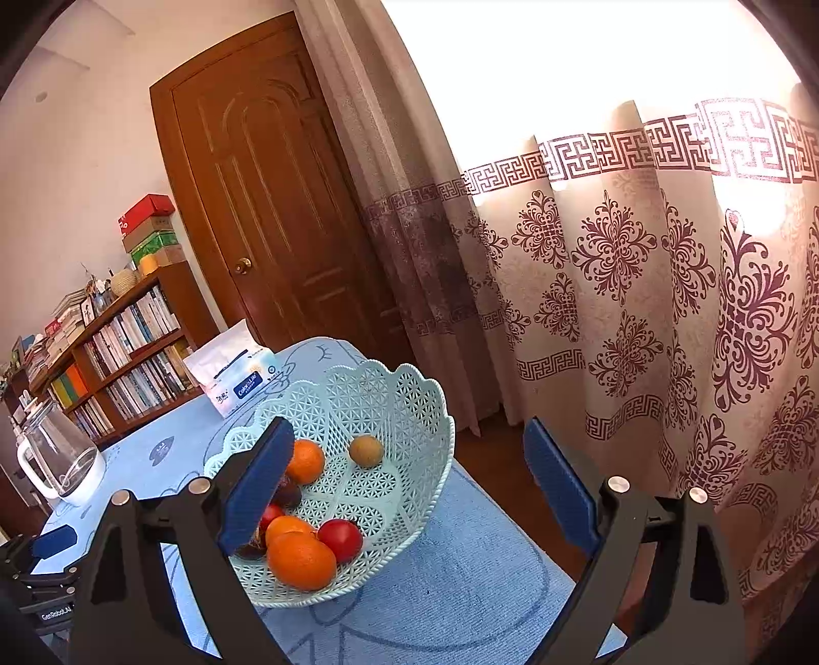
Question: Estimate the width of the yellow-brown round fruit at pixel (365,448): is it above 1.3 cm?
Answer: Yes

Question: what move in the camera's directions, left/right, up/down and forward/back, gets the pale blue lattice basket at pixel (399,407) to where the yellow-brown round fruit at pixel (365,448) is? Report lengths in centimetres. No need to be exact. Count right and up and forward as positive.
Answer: (-3, -3, -2)

